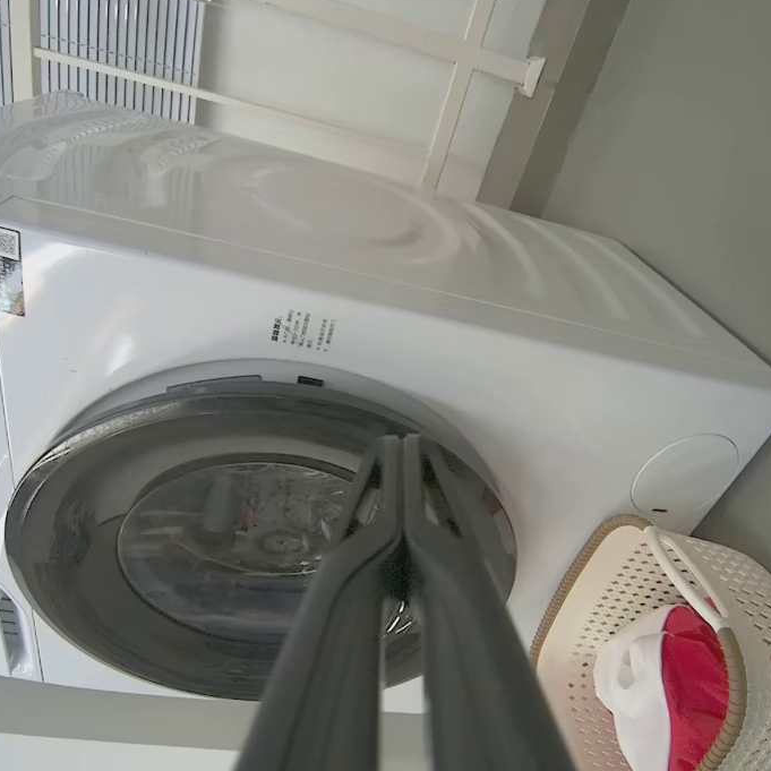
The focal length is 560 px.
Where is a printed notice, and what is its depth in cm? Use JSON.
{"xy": [301, 331], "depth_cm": 44.7}
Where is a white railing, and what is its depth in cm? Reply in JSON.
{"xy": [472, 59], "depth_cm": 118.0}
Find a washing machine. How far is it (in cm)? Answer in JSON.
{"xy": [161, 305], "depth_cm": 42.8}
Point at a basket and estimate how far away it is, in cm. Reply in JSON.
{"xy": [639, 585], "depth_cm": 62.1}
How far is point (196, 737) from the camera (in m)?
1.784
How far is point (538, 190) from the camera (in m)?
1.207
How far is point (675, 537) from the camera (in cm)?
49.8
